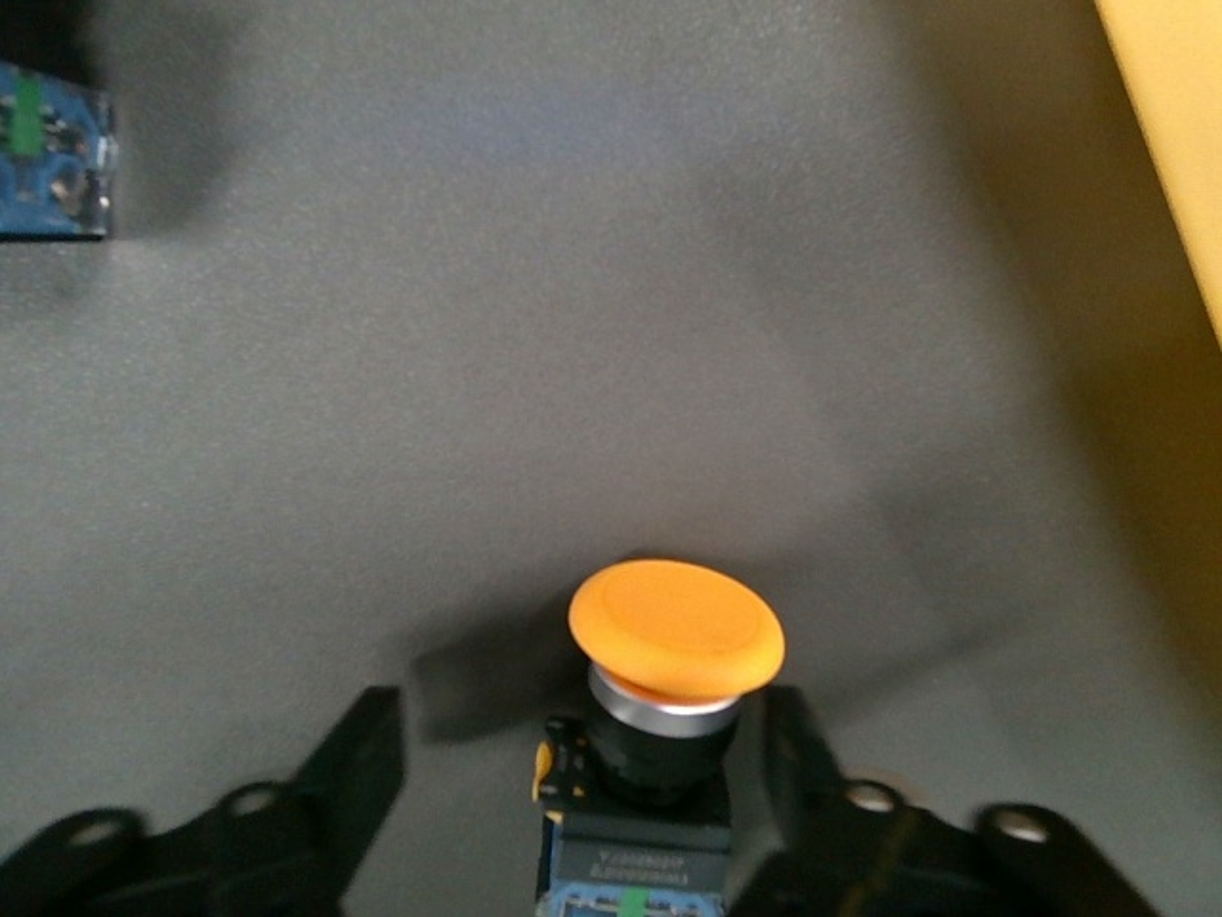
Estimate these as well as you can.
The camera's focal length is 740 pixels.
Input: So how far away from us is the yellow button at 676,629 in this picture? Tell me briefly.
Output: Measured from the camera, the yellow button at 676,629 is 13.3 centimeters away.
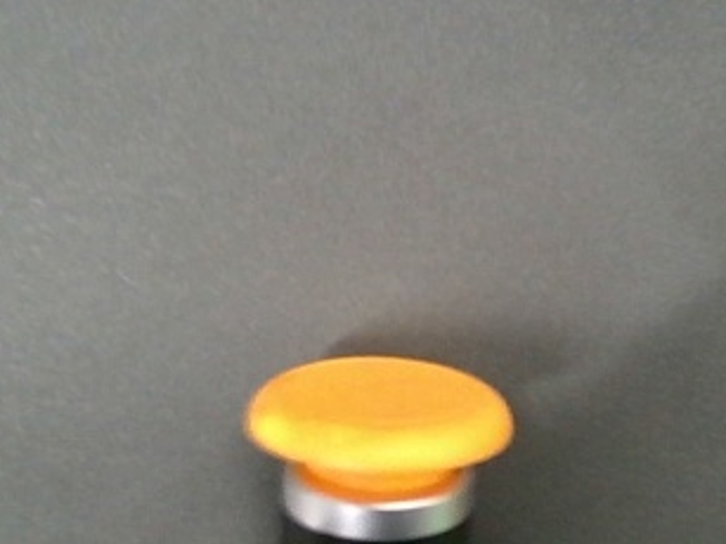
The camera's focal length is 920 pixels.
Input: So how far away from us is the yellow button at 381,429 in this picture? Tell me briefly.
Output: Measured from the camera, the yellow button at 381,429 is 12.9 centimeters away.
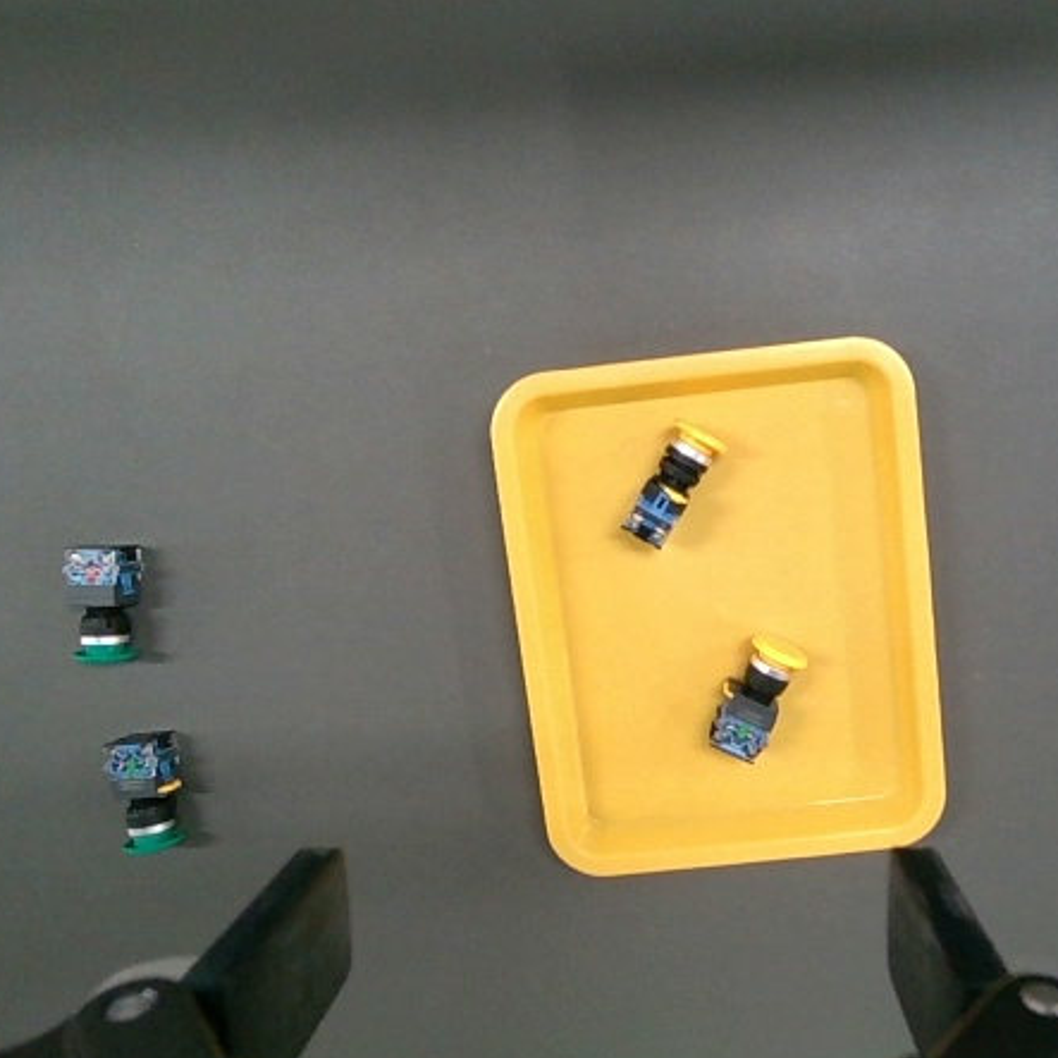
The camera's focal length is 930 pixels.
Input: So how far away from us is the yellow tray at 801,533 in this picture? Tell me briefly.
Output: Measured from the camera, the yellow tray at 801,533 is 61.0 centimeters away.
